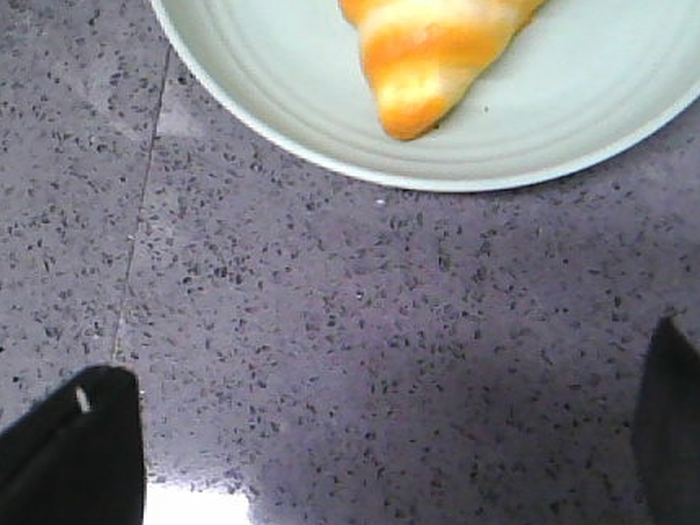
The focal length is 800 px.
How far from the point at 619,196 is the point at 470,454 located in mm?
90

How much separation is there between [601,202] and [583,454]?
7.5 cm

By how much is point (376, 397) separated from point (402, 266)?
40 millimetres

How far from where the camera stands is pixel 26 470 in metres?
0.088

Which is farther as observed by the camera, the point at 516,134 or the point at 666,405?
the point at 516,134

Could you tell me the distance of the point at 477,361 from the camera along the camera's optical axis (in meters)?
0.240

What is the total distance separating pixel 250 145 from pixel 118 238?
5.1 centimetres

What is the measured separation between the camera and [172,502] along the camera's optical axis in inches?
9.43

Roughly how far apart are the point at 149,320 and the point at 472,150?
0.112m

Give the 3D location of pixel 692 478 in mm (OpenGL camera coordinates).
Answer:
(41, -26, -98)

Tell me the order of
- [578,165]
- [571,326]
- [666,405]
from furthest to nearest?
[571,326]
[578,165]
[666,405]

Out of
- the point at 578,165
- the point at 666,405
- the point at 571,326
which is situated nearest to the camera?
the point at 666,405

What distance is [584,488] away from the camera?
9.13 inches

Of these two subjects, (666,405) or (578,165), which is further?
(578,165)

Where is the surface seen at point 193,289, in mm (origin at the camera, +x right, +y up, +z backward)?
(-48, -8, -251)

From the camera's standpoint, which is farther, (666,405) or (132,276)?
(132,276)

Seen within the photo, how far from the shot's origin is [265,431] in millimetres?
241

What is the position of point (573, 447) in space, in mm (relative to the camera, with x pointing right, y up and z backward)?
(64, -53, -234)

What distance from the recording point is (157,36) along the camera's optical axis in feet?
0.880

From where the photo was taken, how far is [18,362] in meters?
0.250

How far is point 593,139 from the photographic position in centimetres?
22.9

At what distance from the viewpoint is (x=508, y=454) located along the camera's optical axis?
235 mm

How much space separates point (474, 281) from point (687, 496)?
14.6 cm
